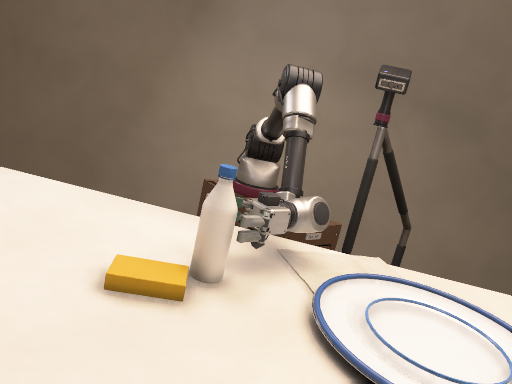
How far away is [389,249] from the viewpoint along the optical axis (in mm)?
2975

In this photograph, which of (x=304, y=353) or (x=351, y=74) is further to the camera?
(x=351, y=74)

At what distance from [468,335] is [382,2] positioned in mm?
2360

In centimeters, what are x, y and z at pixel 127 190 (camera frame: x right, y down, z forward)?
(-92.6, -1.1, 310.8)

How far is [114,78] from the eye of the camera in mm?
2947

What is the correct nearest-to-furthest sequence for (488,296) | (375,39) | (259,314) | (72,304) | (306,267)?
1. (72,304)
2. (259,314)
3. (306,267)
4. (488,296)
5. (375,39)

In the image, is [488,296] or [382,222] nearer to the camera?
[488,296]

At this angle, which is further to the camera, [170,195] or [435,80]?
[170,195]

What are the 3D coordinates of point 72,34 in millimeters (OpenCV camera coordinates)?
(-1240, -1065, 2917)

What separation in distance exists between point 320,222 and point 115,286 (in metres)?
0.458

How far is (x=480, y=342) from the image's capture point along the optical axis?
31.55 inches

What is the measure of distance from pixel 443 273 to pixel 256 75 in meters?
1.851

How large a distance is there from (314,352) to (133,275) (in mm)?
314

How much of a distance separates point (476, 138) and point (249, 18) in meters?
1.641

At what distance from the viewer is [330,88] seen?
110.05 inches

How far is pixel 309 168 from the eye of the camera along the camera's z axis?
2.921 meters

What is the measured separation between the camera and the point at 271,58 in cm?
279.9

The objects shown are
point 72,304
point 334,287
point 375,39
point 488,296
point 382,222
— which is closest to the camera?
point 72,304

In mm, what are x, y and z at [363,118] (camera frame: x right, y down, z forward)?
(700, -479, 2811)

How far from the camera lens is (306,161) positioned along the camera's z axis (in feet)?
9.558

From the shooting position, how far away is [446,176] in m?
2.827

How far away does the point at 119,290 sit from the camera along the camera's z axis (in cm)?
70.4

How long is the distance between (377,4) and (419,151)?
958mm
